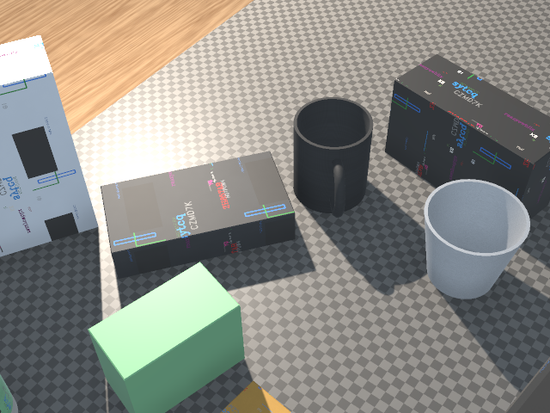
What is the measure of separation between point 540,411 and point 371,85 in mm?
577

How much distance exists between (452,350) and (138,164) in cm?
38.3

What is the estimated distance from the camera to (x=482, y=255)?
598mm

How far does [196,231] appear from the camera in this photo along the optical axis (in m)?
0.67

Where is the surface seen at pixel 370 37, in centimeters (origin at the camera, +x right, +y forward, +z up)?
(12.4, 94.4, 21.9)

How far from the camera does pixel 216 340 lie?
57.4cm

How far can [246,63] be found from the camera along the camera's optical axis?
0.91 meters

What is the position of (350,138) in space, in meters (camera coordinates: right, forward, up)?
(0.078, 0.752, 0.070)

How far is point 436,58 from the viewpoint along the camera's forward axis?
0.75 metres

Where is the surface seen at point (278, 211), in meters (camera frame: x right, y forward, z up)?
(0.004, 0.688, -0.005)

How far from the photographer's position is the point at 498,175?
68.0cm

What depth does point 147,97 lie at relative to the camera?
2.852ft

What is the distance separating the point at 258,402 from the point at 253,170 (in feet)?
0.81

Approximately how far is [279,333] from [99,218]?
0.23 m

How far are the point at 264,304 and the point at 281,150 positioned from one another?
20.7cm

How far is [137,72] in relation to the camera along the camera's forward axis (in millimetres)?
1891

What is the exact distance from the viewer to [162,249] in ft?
2.20
